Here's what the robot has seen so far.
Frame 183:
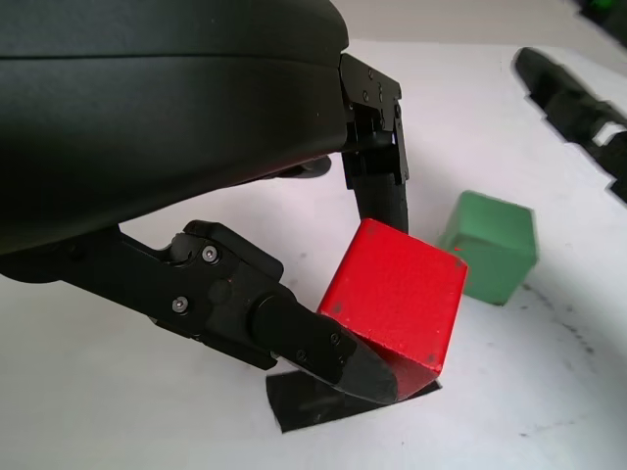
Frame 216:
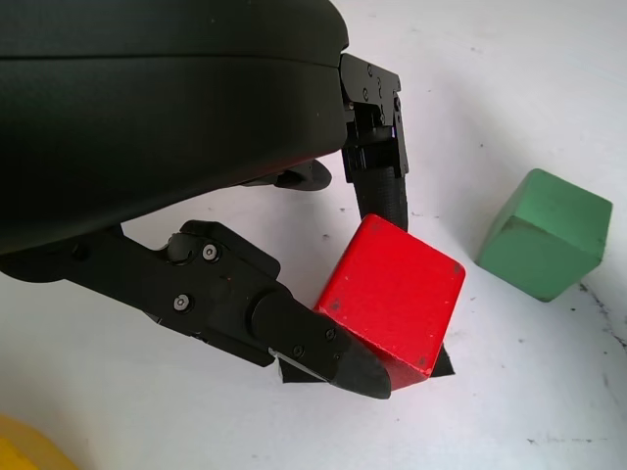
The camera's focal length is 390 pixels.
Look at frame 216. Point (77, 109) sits 0.047 m from the camera.
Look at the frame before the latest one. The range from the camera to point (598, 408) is 0.213 m.
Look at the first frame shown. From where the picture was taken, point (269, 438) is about 0.176 m away.
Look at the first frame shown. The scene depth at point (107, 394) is 0.179 m.
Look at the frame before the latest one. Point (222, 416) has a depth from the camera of 0.179 m.
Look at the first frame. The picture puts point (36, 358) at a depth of 0.187 m.
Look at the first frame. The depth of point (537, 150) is 0.389 m.
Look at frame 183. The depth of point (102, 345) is 0.195 m.
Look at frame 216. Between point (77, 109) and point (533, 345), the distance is 0.242 m.
